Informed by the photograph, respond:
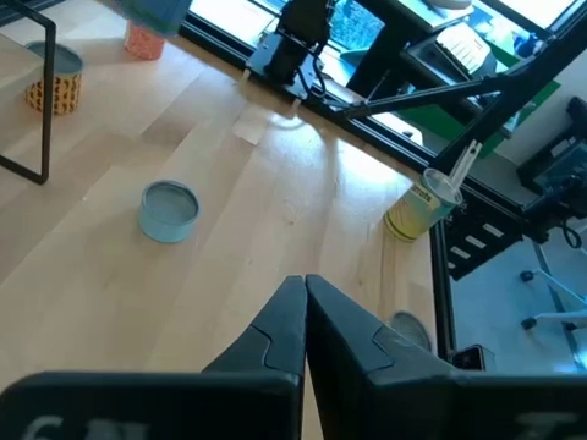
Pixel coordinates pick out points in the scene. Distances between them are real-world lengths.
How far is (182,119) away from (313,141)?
239mm

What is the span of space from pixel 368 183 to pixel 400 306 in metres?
0.237

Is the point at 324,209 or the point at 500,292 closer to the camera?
the point at 324,209

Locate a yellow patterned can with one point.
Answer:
(59, 89)

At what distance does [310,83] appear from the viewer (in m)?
0.746

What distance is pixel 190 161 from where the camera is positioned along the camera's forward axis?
52.5 centimetres

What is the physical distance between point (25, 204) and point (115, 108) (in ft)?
0.660

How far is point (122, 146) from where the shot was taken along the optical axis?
19.06 inches

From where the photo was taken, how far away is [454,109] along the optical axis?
1.064 metres

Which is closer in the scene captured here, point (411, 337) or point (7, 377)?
point (7, 377)

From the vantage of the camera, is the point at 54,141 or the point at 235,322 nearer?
the point at 235,322

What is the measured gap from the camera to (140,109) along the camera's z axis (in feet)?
1.774

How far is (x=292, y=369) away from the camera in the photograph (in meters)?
0.059

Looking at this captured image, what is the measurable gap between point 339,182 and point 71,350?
46.5cm

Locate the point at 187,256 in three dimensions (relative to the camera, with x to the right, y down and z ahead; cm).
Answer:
(-11.8, 4.0, 43.2)

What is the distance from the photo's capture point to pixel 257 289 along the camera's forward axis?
17.72 inches

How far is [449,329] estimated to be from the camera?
56.1 centimetres

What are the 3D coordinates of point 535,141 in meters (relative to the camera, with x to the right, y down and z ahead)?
(2.070, -0.679, 3.561)
